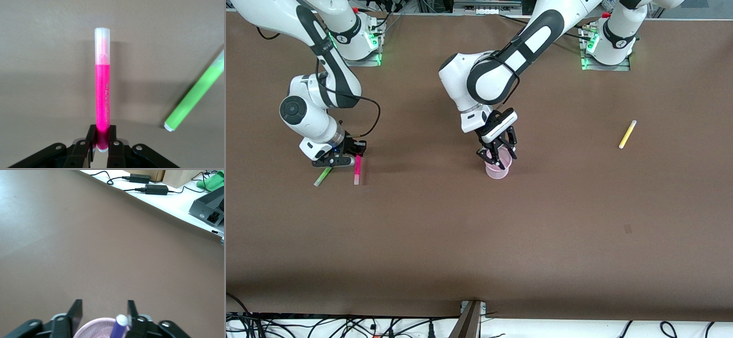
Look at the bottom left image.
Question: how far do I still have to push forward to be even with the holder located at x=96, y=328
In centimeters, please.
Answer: 7.3 cm

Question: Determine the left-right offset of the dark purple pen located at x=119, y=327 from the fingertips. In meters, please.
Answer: 0.018 m right

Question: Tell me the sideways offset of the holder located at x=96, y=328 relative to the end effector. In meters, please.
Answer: 0.020 m left

